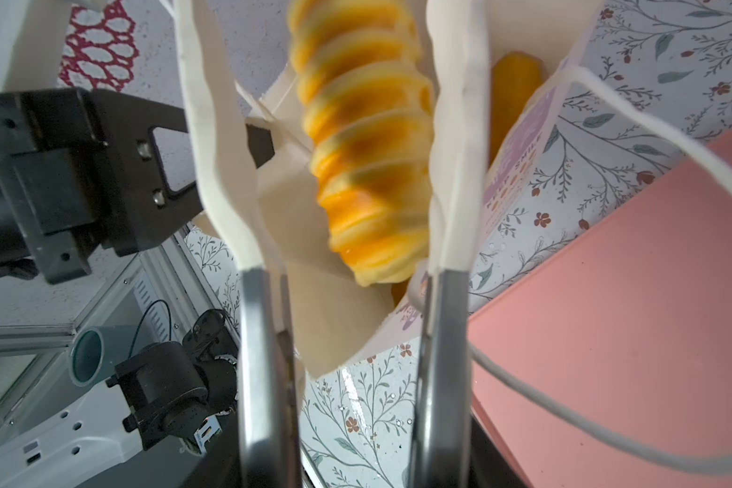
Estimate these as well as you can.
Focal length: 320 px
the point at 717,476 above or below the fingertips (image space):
Below.
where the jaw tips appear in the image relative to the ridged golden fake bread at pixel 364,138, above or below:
Below.
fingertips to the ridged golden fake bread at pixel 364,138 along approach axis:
0.06 m.
